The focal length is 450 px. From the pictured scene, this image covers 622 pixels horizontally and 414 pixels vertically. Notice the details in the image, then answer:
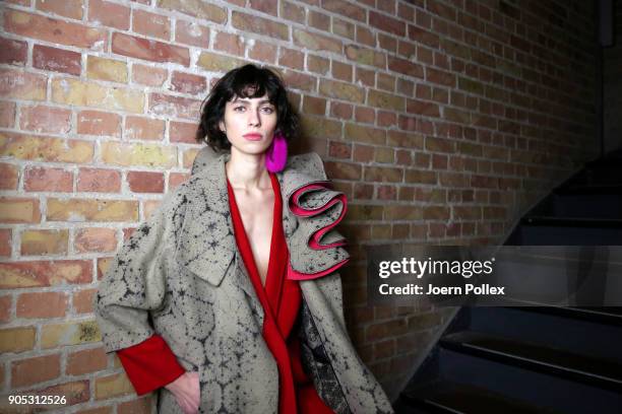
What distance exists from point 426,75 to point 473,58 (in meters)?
0.46

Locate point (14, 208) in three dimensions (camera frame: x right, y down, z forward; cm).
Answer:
(-81, 0, 124)

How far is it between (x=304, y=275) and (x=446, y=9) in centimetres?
184

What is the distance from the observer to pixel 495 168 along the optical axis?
2.79 meters

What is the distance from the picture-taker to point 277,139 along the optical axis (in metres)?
1.54

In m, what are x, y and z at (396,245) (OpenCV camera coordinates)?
(0.43, 0.19, 2.24)

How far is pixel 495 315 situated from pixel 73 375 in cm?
211

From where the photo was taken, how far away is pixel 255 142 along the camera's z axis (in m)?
1.41

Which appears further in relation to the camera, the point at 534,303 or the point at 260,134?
the point at 534,303

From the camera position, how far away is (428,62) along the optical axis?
237 cm

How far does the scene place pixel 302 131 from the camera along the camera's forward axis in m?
1.86

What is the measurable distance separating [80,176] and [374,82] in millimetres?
1351

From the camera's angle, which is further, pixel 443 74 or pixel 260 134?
pixel 443 74

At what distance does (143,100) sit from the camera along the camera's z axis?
4.73 ft

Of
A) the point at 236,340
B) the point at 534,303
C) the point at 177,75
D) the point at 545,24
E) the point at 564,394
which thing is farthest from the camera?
the point at 545,24

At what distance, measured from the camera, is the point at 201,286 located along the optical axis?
1.31 meters

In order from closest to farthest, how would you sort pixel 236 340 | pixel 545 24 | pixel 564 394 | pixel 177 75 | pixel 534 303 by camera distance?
pixel 236 340, pixel 177 75, pixel 564 394, pixel 534 303, pixel 545 24

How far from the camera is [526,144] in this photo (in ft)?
9.88

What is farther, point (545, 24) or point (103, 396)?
point (545, 24)

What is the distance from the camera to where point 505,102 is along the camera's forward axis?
2842mm

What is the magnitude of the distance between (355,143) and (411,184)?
17.4 inches

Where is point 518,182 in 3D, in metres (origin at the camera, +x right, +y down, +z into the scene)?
(1.37, -0.16, 2.97)

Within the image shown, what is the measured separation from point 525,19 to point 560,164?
1.07 m
